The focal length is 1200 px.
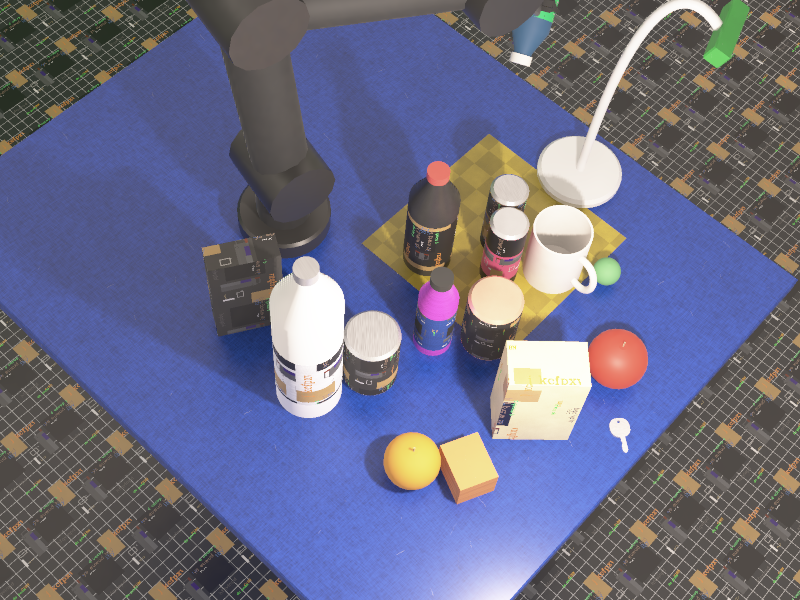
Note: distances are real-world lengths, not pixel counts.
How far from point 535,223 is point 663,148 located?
1475mm

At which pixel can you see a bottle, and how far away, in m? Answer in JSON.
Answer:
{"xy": [436, 313], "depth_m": 1.542}

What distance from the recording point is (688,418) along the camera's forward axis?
104.02 inches

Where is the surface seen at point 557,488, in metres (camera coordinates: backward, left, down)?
(-1.559, -0.204, 0.244)

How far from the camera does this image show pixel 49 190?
1.743 m

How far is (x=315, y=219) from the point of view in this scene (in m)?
1.701

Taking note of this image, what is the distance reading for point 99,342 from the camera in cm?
162.6

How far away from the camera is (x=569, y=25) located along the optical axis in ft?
10.474

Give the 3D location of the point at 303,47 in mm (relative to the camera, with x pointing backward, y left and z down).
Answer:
(-1902, 153, -399)

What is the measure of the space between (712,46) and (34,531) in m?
1.682

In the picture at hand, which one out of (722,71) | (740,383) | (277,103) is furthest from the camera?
(722,71)

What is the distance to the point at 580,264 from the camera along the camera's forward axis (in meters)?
1.654

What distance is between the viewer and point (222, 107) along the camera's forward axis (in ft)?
6.018

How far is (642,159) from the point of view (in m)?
2.986

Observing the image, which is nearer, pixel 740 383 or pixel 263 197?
pixel 263 197

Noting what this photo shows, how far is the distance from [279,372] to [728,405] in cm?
145.7

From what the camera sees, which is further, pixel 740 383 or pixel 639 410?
pixel 740 383

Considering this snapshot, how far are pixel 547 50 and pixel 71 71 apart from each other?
122.0 cm
